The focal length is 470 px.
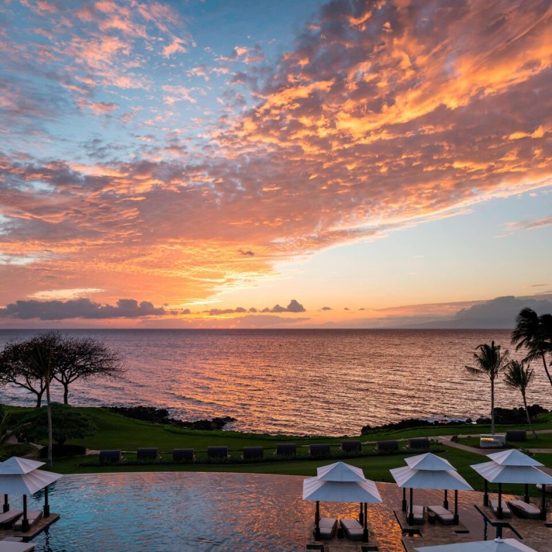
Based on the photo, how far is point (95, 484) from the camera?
26.1m

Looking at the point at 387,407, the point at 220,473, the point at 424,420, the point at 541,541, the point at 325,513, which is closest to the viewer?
the point at 541,541

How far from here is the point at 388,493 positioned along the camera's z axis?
949 inches

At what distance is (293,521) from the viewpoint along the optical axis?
1998 centimetres

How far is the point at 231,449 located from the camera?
1490 inches

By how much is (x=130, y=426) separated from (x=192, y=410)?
29078 mm

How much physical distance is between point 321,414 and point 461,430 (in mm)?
26147

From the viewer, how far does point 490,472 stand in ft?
65.8

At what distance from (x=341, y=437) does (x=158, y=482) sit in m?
28.0

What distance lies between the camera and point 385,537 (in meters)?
18.4

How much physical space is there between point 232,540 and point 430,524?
822cm

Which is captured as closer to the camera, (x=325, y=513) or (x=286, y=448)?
(x=325, y=513)

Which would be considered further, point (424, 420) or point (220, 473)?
point (424, 420)

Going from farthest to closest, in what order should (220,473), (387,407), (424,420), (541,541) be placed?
(387,407) > (424,420) > (220,473) > (541,541)

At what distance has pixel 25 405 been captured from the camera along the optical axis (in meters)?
77.1

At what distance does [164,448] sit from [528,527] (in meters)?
26.4

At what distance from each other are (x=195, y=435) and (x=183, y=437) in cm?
200

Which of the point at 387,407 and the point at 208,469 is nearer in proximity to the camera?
the point at 208,469

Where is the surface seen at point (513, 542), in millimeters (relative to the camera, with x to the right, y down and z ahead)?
(5962, 6709, 11836)

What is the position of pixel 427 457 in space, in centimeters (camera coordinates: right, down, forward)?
(644, 773, 2002)

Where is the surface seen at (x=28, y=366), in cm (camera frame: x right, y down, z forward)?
(-2254, 821, 4288)

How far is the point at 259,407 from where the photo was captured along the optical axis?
7562 centimetres

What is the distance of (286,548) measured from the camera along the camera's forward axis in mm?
17328
